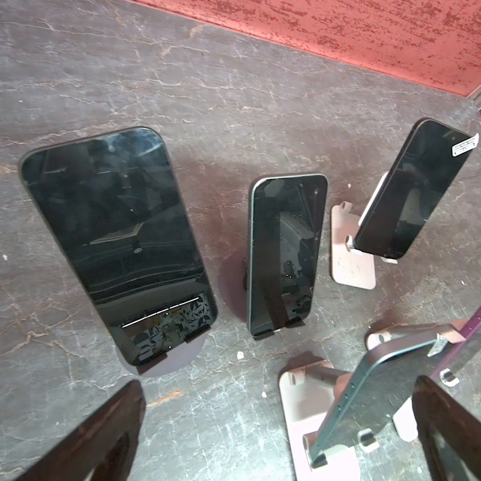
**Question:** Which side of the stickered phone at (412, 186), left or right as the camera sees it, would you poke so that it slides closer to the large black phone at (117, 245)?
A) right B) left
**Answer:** A

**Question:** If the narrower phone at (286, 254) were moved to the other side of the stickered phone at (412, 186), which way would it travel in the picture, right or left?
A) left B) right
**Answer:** B

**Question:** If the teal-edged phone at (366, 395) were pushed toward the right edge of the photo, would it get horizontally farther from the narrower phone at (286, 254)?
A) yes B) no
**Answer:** A

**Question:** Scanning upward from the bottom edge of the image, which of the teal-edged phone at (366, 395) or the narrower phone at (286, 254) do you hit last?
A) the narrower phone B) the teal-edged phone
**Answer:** A

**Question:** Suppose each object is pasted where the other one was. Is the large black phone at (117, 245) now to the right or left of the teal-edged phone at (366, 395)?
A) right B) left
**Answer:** A

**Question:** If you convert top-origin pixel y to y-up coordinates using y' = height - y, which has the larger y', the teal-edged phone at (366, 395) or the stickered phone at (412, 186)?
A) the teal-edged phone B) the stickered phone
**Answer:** B

